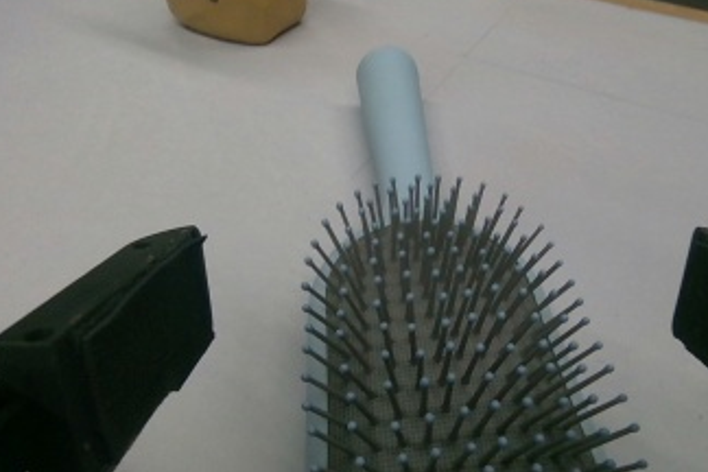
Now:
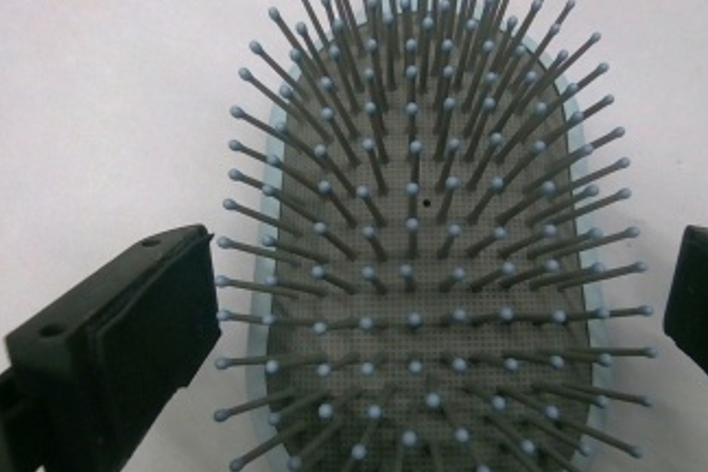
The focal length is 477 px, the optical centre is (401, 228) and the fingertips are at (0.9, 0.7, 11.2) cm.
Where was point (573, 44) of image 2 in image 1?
[529, 231]
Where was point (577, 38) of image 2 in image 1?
[530, 227]
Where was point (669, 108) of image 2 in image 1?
[602, 275]
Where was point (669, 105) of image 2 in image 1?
[601, 274]
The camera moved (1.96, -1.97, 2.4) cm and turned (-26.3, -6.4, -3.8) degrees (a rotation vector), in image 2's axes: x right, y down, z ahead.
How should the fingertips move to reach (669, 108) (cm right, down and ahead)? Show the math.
Match in image 1: (602, 275)
Lens distortion: small
With the camera's turn undone = (602, 275) rotated by (26.3, 6.4, 3.8) degrees = (687, 62)
Parallax in y = 62 - 108 = -46 px
Pixels from centre = 62 - 228 = -166 px
Depth = (focal length * move down - pixels from centre * move ahead) / parallax = (477 * (-1.97) - (-166) * 2.4) / (-46) = (-939.69 - (-398.4)) / (-46) = -541.29 / (-46) = 11.8 cm
Right of the camera = (x - centre x) * depth / focal length = (669 - 401) * 11.8 / 477 = 6.6 cm
Down from the camera = (y - centre y) * depth / focal length = (108 - 228) * 11.8 / 477 = -3.0 cm
From the fingertips = (right, down, depth) - fingertips = (6.6, -3.0, 11.8) - (0.9, 0.7, 11.2) = (5.7, -3.7, 0.6) cm
If I closed now, would that point be between the fingertips? no
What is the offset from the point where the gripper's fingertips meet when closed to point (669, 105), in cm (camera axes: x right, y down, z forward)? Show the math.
Match in image 1: (601, 274)
Lens distortion: small
With the camera's turn undone = (601, 274) rotated by (26.3, 6.4, 3.8) degrees = (686, 60)
Parallax in y = 60 - 105 = -45 px
Pixels from centre = 60 - 228 = -168 px
Depth = (focal length * move down - pixels from centre * move ahead) / parallax = (477 * (-1.97) - (-168) * 2.4) / (-45) = (-939.69 - (-403.2)) / (-45) = -536.49 / (-45) = 11.9 cm
Right of the camera = (x - centre x) * depth / focal length = (669 - 401) * 11.9 / 477 = 6.7 cm
Down from the camera = (y - centre y) * depth / focal length = (105 - 228) * 11.9 / 477 = -3.1 cm
From the fingertips = (right, down, depth) - fingertips = (6.7, -3.1, 11.9) - (0.9, 0.7, 11.2) = (5.8, -3.8, 0.7) cm
If I closed now, would that point be between the fingertips? no
